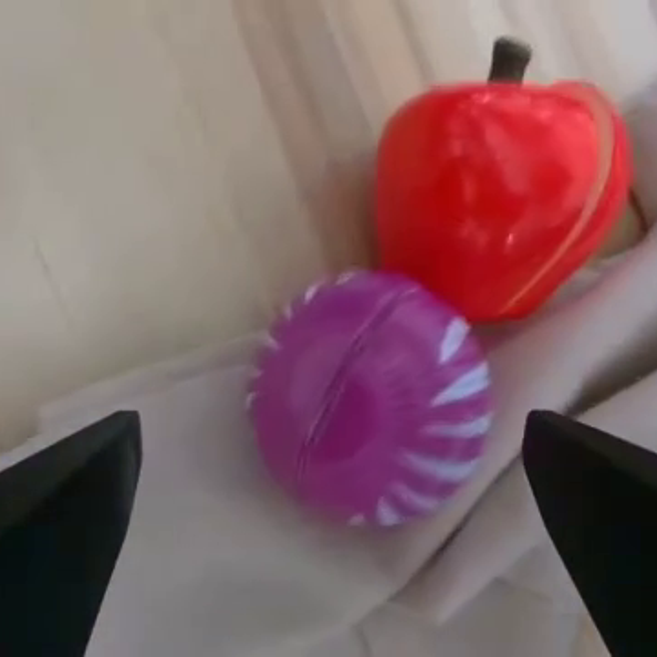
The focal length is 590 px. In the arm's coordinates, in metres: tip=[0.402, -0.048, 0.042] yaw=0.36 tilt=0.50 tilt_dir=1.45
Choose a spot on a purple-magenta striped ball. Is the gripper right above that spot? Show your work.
Purple-magenta striped ball: pixel (369, 404)
Where the gripper would land: (325, 428)
Gap right in the picture ≈ 0.008 m
Gap up in the picture ≈ 0.005 m
Picture right, in the arm's axes = (cos(yaw), sin(yaw)) = (cos(0.36), sin(0.36)) = (0.936, 0.352)
Picture up, in the arm's axes = (-sin(yaw), cos(yaw)) = (-0.352, 0.936)
Move = gap right * picture right + gap up * picture up = 0.008 * (0.936, 0.352) + 0.005 * (-0.352, 0.936) = (0.006, 0.007) m
Goal = tip + move = (0.402, -0.048) + (0.006, 0.007) = (0.408, -0.041) m
Length of the move = sqrt(0.006^2 + 0.007^2) = 0.009 m
Lined up (within 0.02 m)? 0.009 < 0.02, so yes
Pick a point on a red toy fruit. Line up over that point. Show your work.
Red toy fruit: pixel (502, 166)
Where the gripper would land: (325, 428)
Gap right in the picture ≈ 0.039 m
Gap up in the picture ≈ 0.056 m
Picture right, in the arm's axes = (cos(yaw), sin(yaw)) = (cos(0.36), sin(0.36)) = (0.936, 0.352)
Picture up, in the arm's axes = (-sin(yaw), cos(yaw)) = (-0.352, 0.936)
Move = gap right * picture right + gap up * picture up = 0.039 * (0.936, 0.352) + 0.056 * (-0.352, 0.936) = (0.017, 0.066) m
Goal = tip + move = (0.402, -0.048) + (0.017, 0.066) = (0.419, 0.018) m
Length of the move = sqrt(0.017^2 + 0.066^2) = 0.068 m
Lined up before moving (within 0.02 m)? 0.068 >= 0.02, so no
